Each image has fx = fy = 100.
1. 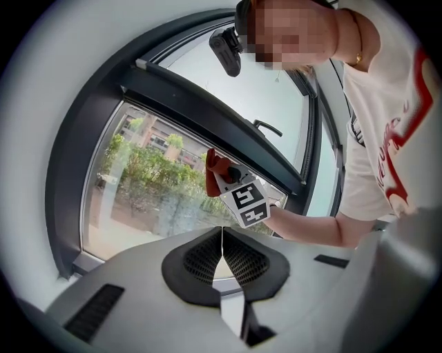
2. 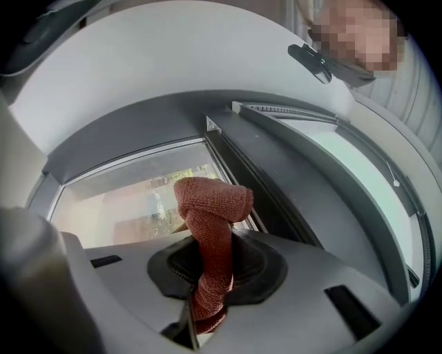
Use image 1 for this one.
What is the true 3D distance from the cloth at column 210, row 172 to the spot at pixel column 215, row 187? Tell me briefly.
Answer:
Estimated: 5.2 cm.
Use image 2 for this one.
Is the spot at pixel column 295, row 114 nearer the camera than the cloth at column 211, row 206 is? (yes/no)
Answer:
No.
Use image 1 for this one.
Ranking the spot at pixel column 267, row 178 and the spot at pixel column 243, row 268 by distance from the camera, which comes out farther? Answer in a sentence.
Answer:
The spot at pixel column 267, row 178 is farther.
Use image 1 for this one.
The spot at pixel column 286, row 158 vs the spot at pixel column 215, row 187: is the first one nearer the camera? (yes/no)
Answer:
No.
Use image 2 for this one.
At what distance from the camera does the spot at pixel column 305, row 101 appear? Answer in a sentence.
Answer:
It's about 33.8 cm away.
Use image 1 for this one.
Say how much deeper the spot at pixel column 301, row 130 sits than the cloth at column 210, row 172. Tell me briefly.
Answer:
27.9 cm more distance.
